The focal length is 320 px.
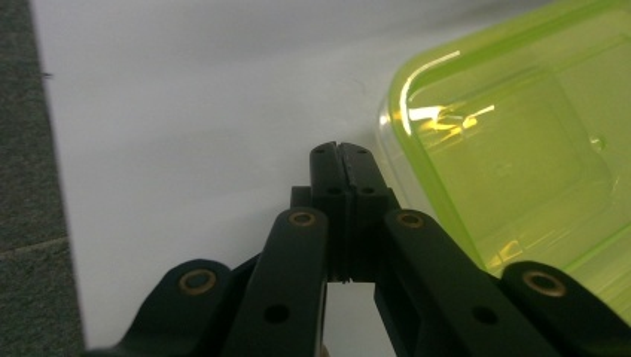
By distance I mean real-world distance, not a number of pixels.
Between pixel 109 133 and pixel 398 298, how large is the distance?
0.12m

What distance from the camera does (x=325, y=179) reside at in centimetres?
9.3

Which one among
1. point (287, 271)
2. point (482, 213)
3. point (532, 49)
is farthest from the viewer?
point (532, 49)

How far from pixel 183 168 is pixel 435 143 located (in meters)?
0.11

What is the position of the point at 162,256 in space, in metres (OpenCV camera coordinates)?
(-0.057, 0.030, 0.120)

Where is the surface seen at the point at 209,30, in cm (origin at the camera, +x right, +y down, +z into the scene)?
(-4.6, -6.5, 14.0)

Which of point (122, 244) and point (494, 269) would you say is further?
point (494, 269)

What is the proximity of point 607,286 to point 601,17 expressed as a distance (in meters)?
0.16

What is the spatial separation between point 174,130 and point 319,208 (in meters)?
0.08

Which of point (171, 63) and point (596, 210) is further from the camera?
point (596, 210)

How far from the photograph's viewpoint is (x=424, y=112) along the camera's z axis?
0.515ft

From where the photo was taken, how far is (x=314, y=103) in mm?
145

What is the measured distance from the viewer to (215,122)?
134 mm

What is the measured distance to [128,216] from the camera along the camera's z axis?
12.1cm

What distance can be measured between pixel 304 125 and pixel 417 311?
0.10 metres

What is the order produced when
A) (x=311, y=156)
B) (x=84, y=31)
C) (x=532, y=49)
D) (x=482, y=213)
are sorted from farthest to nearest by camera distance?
(x=532, y=49) → (x=482, y=213) → (x=84, y=31) → (x=311, y=156)

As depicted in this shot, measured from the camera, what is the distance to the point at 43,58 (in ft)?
0.42

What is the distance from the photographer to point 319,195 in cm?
8.6

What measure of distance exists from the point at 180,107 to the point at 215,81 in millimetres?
18

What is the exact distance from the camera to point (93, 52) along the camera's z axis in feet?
0.42

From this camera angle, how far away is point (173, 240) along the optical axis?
4.81 inches

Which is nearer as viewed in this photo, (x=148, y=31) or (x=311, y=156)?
(x=311, y=156)

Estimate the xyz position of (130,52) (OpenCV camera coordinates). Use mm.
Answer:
(-76, -52, 132)
